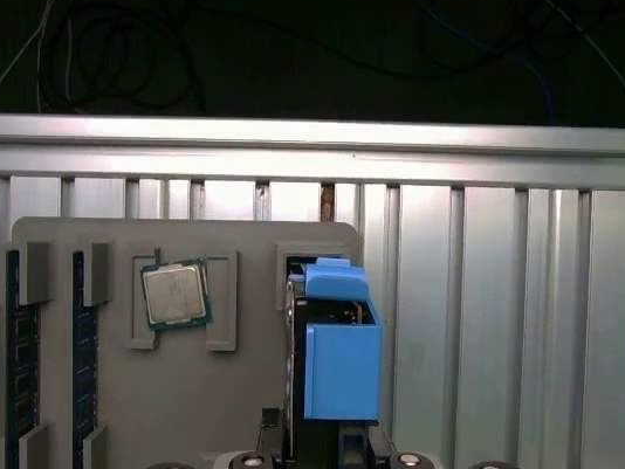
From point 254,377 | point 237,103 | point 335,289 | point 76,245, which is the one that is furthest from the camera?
point 237,103

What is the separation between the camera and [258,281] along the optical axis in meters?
0.27

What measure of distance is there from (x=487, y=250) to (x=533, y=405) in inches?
3.99

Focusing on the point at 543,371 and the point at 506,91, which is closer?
the point at 543,371

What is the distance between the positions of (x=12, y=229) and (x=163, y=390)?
0.13m

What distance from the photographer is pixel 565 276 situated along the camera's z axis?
289mm

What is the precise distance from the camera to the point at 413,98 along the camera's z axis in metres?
1.09

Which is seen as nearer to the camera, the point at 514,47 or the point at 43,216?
the point at 43,216

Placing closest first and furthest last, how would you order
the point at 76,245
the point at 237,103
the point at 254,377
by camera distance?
1. the point at 76,245
2. the point at 254,377
3. the point at 237,103

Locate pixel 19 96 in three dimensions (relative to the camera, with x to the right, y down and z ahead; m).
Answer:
(-0.700, -0.330, 1.086)

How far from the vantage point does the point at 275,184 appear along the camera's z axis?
11.15 inches

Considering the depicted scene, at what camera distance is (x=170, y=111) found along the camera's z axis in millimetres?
1077

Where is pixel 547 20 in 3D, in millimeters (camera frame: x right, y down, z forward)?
(549, -501, 1106)

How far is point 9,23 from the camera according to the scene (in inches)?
42.88

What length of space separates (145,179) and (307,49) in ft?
2.95

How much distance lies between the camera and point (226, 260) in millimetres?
267

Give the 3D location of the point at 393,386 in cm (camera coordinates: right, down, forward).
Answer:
(5.0, 9.4, 28.5)

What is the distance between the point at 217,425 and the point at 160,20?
1.06 meters

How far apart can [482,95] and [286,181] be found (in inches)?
37.85

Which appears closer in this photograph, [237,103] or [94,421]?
[94,421]

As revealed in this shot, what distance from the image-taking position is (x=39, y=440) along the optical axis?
258 mm

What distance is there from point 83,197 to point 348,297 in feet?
0.70

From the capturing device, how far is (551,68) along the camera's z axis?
1106 millimetres
